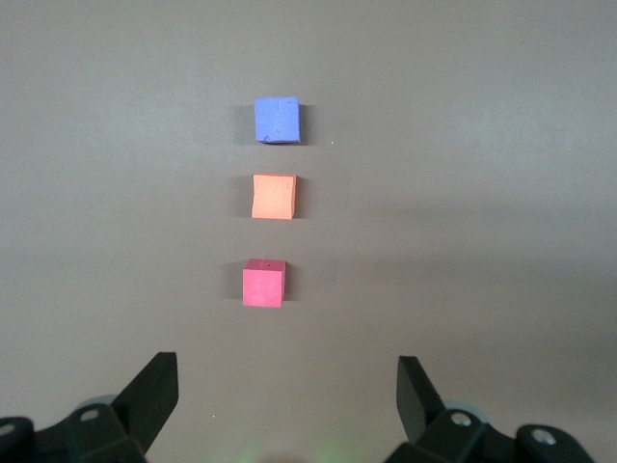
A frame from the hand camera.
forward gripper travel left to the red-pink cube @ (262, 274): 406 millimetres
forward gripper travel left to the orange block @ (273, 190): 396 millimetres
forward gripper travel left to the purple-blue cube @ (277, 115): 379 millimetres
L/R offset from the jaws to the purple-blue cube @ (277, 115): Left 39 millimetres
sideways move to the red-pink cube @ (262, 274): Left 65 millimetres
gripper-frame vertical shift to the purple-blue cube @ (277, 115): Up 199 millimetres
